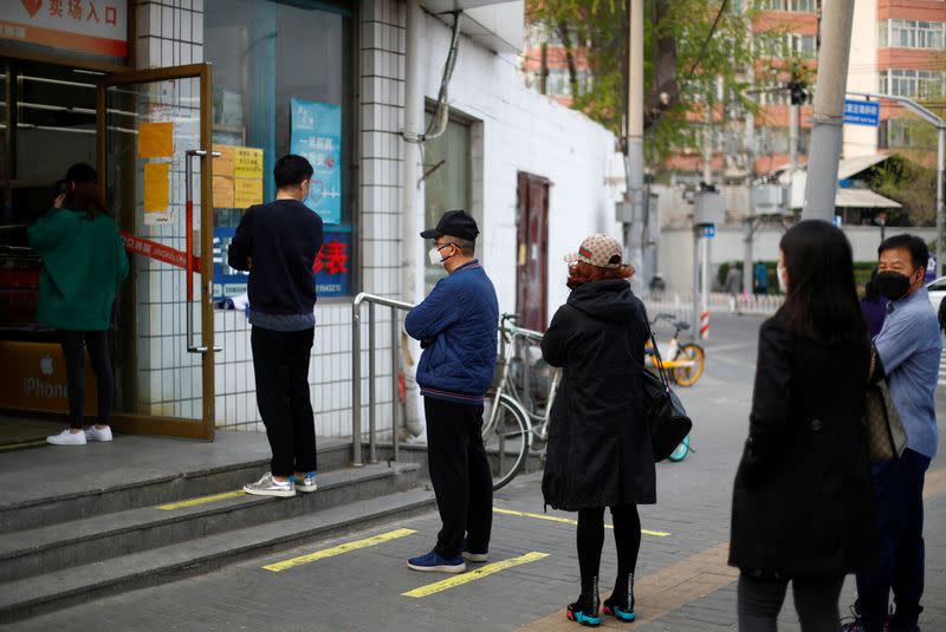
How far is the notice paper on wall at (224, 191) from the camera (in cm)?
859.4
